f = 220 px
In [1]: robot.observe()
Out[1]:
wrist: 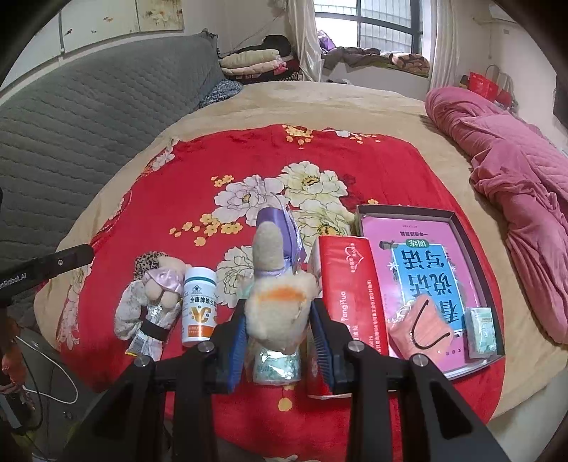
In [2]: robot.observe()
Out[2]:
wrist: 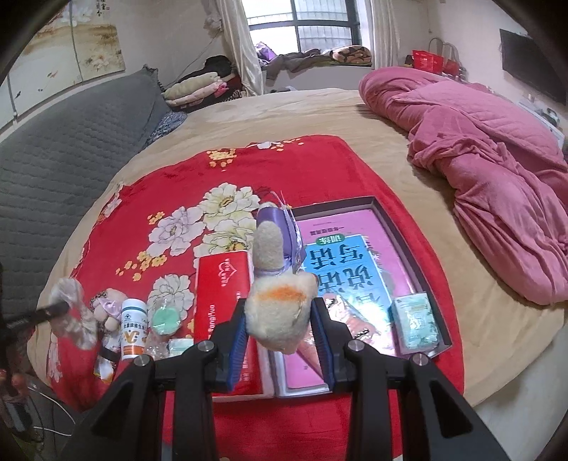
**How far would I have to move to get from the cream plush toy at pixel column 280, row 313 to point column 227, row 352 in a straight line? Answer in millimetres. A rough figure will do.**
38 millimeters.

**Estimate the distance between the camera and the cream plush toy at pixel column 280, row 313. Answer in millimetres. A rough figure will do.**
107 millimeters.

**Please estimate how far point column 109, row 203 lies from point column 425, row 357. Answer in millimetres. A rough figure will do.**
922 millimeters.

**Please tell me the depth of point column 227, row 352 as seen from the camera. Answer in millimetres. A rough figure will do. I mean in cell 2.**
76 millimeters.

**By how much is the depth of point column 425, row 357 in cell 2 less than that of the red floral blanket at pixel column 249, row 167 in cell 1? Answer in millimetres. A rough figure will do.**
454 millimeters.

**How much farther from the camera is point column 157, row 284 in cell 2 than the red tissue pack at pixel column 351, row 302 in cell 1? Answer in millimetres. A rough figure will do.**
156 millimeters.

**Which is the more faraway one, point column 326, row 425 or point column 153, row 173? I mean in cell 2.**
Point column 153, row 173.

